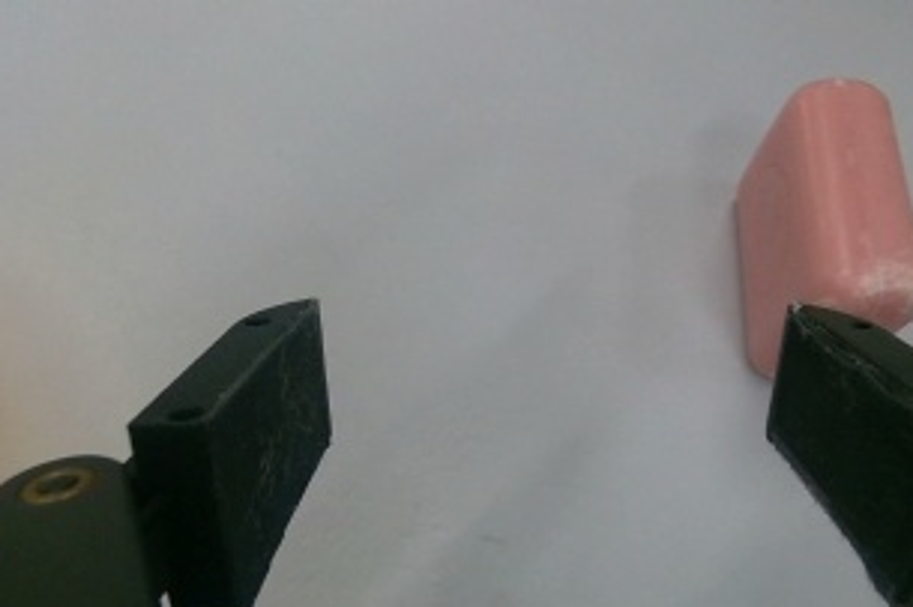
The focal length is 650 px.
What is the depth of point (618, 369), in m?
0.203
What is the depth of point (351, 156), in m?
0.234
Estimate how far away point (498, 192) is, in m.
0.230
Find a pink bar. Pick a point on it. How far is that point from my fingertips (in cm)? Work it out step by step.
Where the fingertips would meet: at (537, 331), depth ≈ 10.8 cm
Pink bar: at (827, 234), depth ≈ 16.7 cm
Ahead = object depth - fingertip depth = 16.7 - 10.8 = 5.9 cm
Right of the fingertips ≈ 7.8 cm
Down from the fingertips ≈ -2.8 cm
Straight-line distance = √(ahead² + right² + down²) = √(5.9² + 7.8² + (-2.8)²) = 10.2 cm
